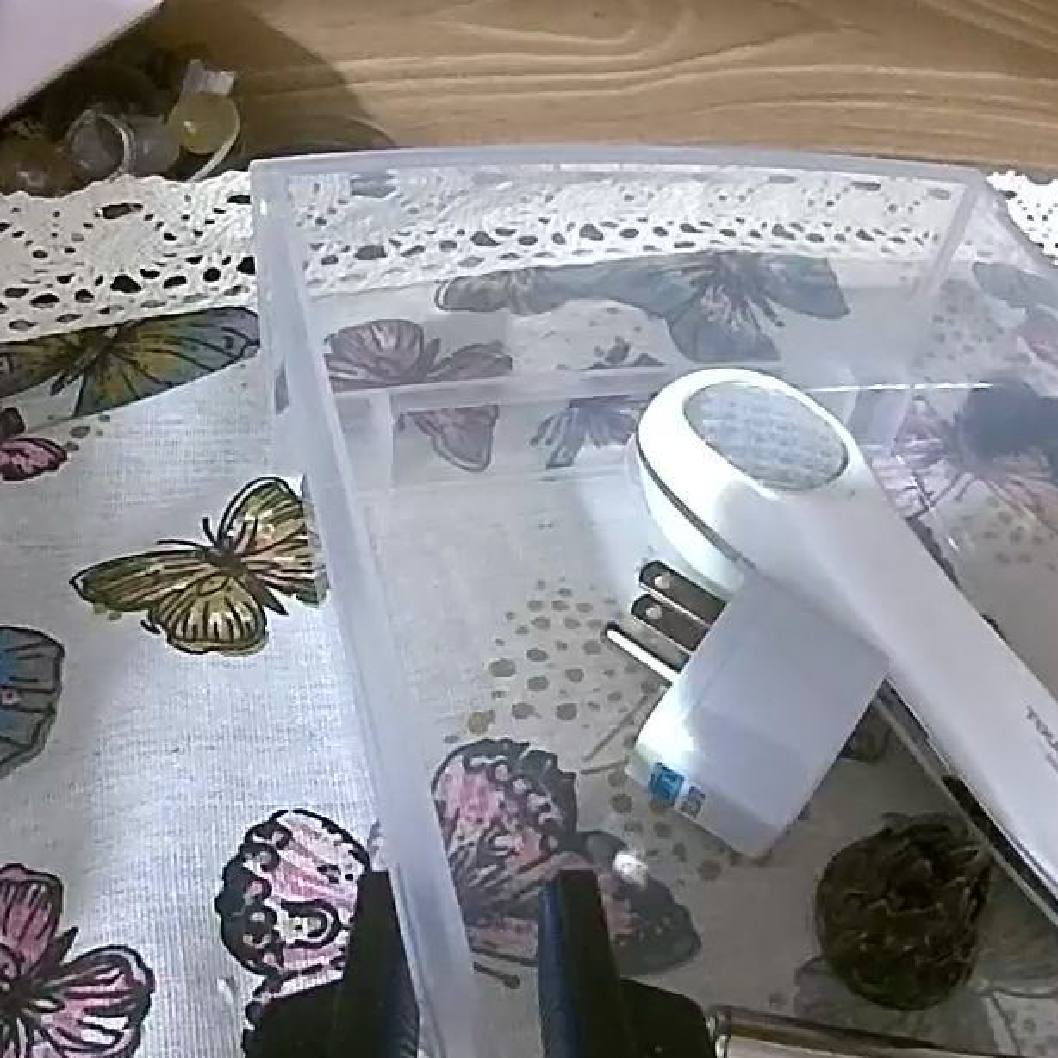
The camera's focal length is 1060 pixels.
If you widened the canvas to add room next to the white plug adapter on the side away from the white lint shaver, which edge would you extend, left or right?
left
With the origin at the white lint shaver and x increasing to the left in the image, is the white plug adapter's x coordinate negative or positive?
positive
